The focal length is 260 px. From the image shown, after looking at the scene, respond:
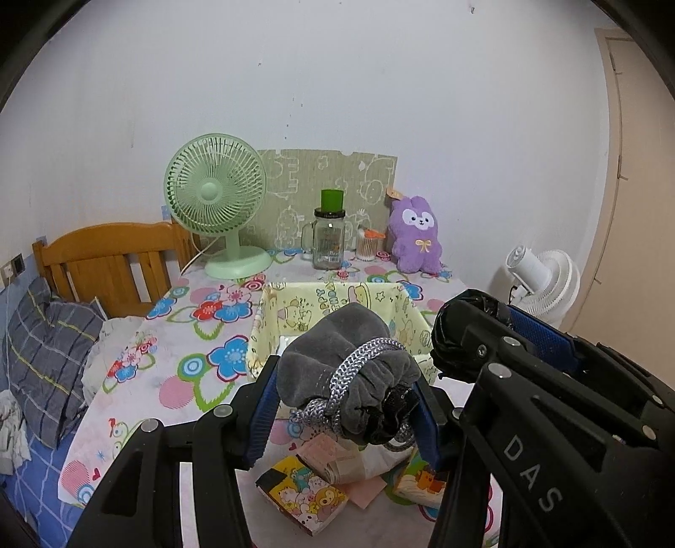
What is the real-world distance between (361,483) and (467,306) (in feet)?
0.671

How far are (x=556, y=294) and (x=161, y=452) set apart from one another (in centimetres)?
90.2

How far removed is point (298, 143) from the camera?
588mm

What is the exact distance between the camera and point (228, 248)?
1.919 feet

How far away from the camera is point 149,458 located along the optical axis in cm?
4.6

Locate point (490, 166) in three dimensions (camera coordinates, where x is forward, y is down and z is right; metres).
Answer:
(0.650, -0.407, 0.477)

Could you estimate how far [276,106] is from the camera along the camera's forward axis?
1.725 ft

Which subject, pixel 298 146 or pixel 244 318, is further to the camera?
pixel 298 146

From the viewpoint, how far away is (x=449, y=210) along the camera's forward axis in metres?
0.721

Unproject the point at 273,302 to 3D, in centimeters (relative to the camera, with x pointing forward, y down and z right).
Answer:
(34.6, 1.1, -9.0)

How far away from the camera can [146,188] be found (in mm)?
567

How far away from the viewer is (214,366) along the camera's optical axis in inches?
13.09

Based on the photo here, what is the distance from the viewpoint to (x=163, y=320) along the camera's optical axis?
15.94 inches

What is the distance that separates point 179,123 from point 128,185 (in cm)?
25.1

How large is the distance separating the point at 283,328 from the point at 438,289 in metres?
0.372

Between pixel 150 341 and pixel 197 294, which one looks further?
pixel 197 294

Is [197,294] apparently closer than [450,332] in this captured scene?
No
